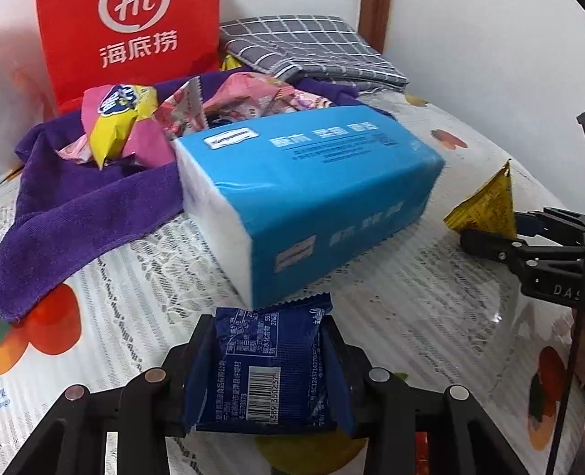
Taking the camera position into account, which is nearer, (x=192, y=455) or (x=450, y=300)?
(x=192, y=455)

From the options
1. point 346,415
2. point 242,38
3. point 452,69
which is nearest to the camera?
point 346,415

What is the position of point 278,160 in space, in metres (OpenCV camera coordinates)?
(-0.006, -0.036, 0.125)

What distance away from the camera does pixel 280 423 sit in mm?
89

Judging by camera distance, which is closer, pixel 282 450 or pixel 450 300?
pixel 282 450

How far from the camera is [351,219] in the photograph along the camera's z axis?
0.443ft

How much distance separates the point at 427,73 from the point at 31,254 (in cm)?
78.1

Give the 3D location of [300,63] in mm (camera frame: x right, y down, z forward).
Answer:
(16, -229, 315)

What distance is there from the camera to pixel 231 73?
323mm

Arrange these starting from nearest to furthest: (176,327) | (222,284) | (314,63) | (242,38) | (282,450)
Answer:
(282,450), (176,327), (222,284), (314,63), (242,38)

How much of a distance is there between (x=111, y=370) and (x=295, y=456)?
9.3cm

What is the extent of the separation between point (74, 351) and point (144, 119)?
157 millimetres

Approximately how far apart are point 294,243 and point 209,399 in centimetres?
7.3

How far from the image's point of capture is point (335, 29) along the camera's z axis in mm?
470

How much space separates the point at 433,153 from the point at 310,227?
113 millimetres

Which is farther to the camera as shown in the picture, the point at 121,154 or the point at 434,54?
the point at 434,54

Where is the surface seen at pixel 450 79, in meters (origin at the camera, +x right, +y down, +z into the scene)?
(0.387, -0.379, 0.508)

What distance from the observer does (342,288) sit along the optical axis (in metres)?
0.153

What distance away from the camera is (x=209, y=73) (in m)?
0.308

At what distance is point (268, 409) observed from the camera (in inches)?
3.59

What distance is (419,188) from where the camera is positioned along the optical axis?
16.6 centimetres

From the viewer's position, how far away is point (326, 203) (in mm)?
116

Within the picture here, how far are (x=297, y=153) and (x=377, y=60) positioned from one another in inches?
19.89
